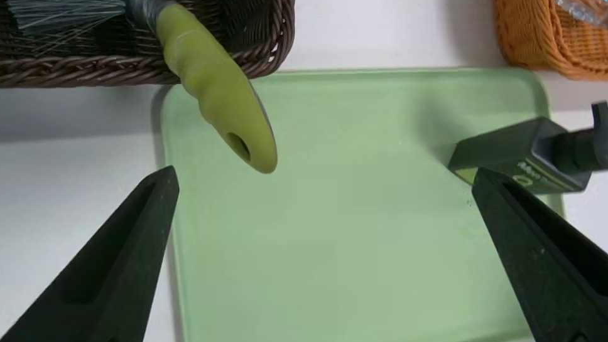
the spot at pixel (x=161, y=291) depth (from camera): 0.310 metres
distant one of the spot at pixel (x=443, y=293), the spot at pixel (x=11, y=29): The spot at pixel (x=443, y=293)
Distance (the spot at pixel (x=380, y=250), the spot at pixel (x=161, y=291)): 0.189 metres
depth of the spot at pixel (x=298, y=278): 0.339 metres
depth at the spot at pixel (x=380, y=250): 0.362 metres
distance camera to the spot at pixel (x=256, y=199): 0.339 metres
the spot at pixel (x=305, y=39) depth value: 0.373 metres
